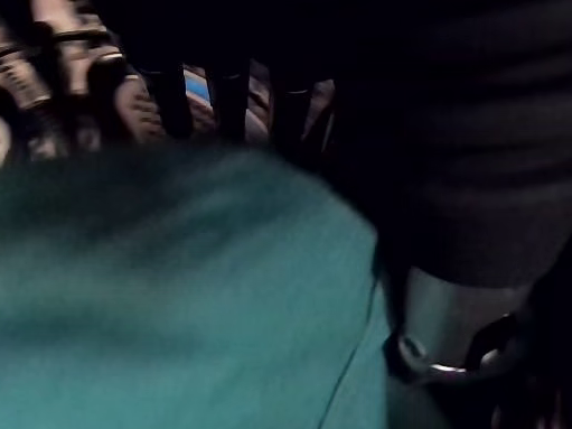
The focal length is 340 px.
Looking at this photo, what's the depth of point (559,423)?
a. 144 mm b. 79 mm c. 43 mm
b
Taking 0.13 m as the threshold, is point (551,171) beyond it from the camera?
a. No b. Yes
a
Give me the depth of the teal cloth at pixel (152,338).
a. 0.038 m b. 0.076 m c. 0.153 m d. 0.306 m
b
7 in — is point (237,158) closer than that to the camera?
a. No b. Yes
b
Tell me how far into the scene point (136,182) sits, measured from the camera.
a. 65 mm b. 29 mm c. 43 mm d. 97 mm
d
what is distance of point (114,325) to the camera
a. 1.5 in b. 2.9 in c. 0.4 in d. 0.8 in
b
